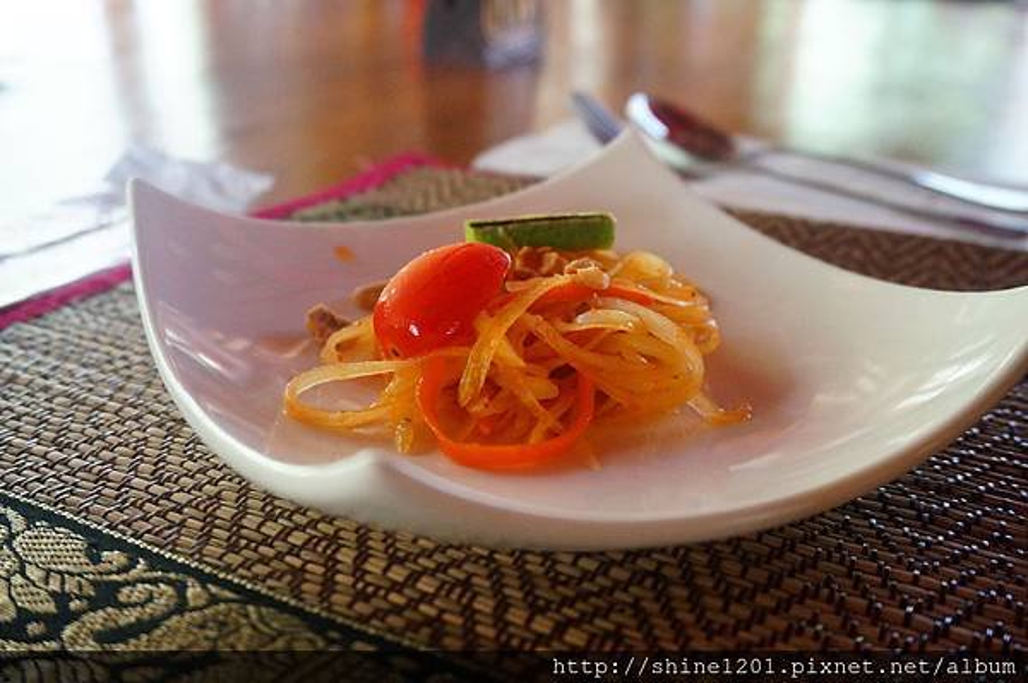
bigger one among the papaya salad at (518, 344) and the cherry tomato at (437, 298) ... papaya salad
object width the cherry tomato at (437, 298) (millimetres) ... 21
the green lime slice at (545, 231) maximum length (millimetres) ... 34
